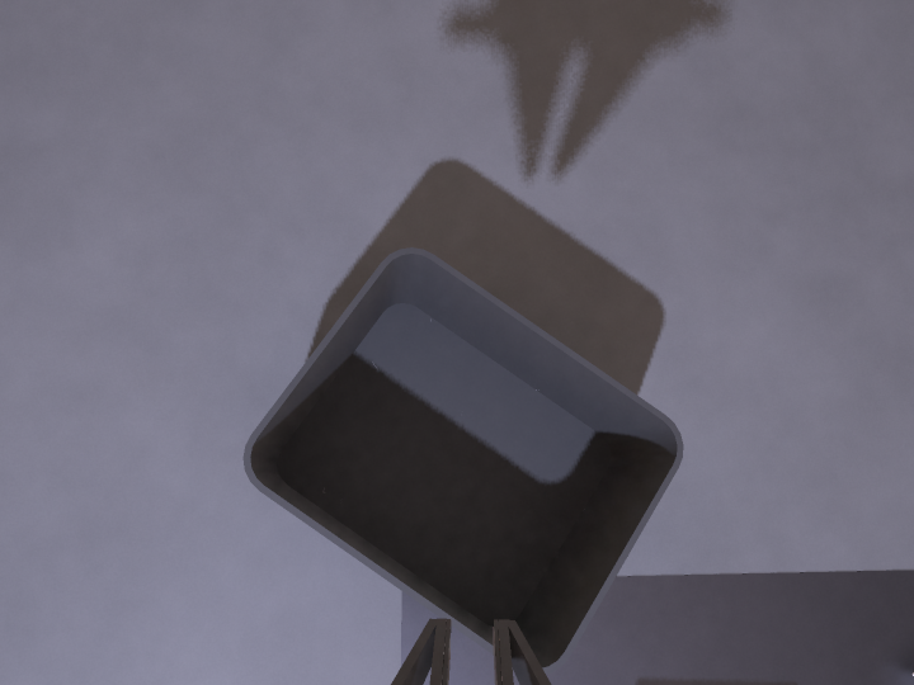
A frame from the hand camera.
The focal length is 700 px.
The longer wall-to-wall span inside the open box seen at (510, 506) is 5.2 inches.
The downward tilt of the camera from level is 77°.
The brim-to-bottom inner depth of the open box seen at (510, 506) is 2.9 inches.
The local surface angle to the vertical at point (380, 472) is 90°.
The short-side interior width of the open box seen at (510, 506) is 4.1 inches.
